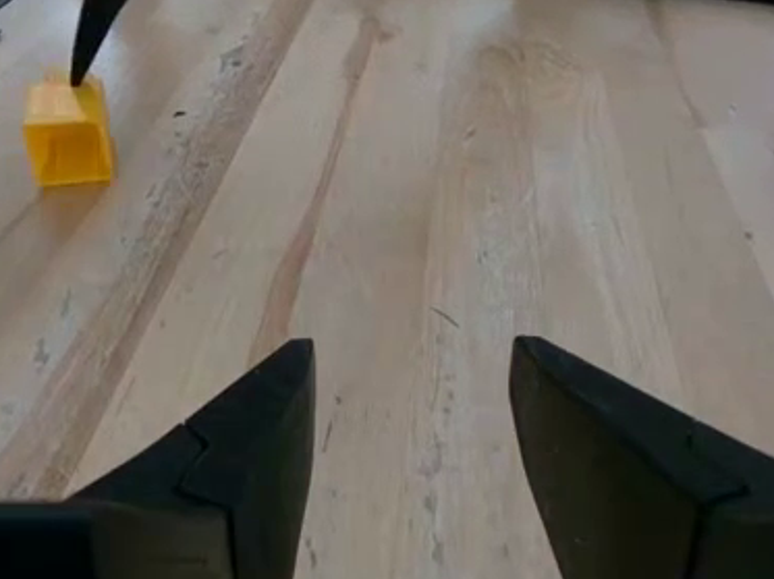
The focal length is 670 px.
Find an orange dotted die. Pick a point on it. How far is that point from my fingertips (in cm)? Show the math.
Where the fingertips would meet: pixel (411, 362), depth ≈ 10.9 cm
Orange dotted die: pixel (67, 138), depth ≈ 27.9 cm
Forward = object depth - fingertip depth = 27.9 - 10.9 = 17.0 cm
Right of the fingertips ≈ -12.6 cm
Down from the fingertips ≈ -6.4 cm
Total distance = sqrt(forward^2 + right^2 + down^2) = sqrt(17.0^2 + (-12.6)^2 + (-6.4)^2) = 22.1 cm
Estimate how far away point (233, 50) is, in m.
0.393
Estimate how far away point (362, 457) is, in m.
0.204
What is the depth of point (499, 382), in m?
0.228
